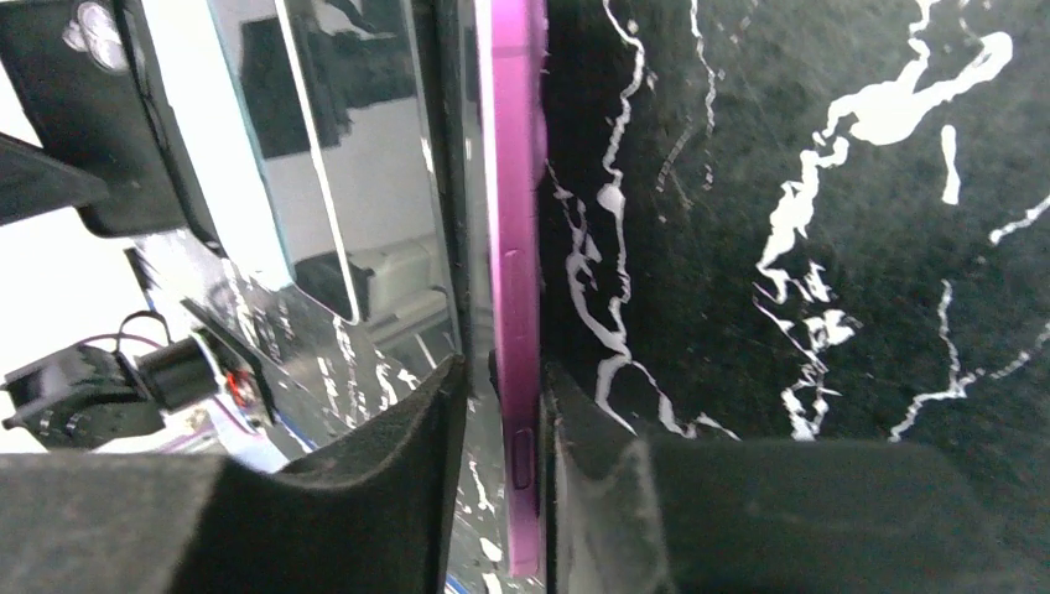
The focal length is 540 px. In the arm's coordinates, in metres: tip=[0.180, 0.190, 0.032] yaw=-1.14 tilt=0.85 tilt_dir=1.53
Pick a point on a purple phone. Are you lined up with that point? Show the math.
Purple phone: pixel (515, 58)
Spot straight below the gripper: (546, 337)
Offset right in the picture ≈ 0.013 m, after correcting for the viewing angle (in raw pixels, the point is left of the landing spot)
Offset up in the picture ≈ 0.080 m
Picture right, in the arm's axes = (cos(yaw), sin(yaw)) = (cos(-1.14), sin(-1.14)) = (0.418, -0.909)
Picture up, in the arm's axes = (-sin(yaw), cos(yaw)) = (0.909, 0.418)
Move = offset right · picture right + offset up · picture up = 0.013 · (0.418, -0.909) + 0.080 · (0.909, 0.418) = (0.078, 0.022) m
New position = tip + move = (0.180, 0.190) + (0.078, 0.022) = (0.258, 0.212) m
Distance to move = √(0.078² + 0.022²) = 0.081 m
Lined up (within 0.02 m)? 0.081 ≥ 0.02, so no
